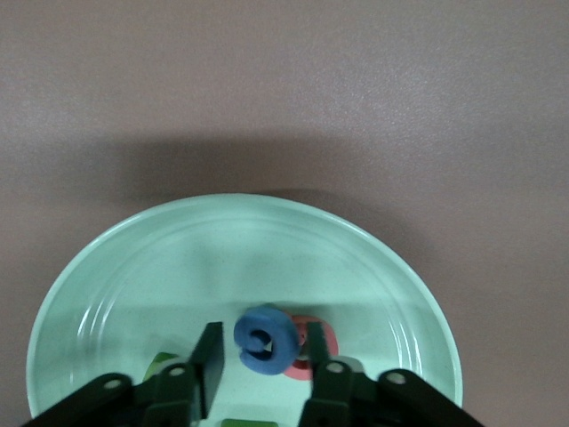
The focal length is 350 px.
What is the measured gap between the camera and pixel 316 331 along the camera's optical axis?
5.72 inches

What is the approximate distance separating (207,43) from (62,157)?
87 mm

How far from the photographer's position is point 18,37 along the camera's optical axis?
0.150 meters

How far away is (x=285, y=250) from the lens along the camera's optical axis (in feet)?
0.530

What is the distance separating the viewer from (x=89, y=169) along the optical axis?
0.529 feet

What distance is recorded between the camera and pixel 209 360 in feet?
0.430

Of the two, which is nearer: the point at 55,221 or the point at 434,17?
the point at 434,17

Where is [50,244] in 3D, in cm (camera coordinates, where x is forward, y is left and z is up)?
(17.0, 11.8, -1.5)

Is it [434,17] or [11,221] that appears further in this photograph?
[11,221]

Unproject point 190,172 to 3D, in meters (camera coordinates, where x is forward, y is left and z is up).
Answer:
(0.160, 0.044, 0.020)

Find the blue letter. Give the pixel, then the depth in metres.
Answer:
(264, 340), 0.154 metres

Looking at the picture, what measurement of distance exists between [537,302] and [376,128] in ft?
0.385

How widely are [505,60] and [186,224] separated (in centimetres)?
15.4

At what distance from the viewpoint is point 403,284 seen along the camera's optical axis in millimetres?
148

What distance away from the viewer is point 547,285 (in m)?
0.165

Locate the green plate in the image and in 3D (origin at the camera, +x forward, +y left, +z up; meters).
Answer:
[133, 257], at (0.159, 0.071, -0.020)

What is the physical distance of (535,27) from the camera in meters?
0.141

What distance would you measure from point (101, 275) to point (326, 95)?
5.09 inches

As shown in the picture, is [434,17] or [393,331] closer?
[434,17]
